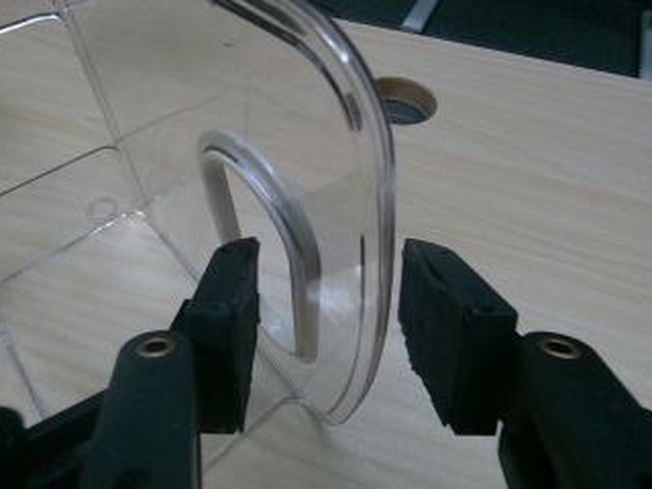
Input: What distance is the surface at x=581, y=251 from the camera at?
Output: Looks like 0.221 m.
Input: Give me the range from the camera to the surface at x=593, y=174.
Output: Its depth is about 0.255 m.
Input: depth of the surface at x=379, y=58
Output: Maybe 0.315 m.
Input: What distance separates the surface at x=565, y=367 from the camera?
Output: Its depth is about 0.065 m.
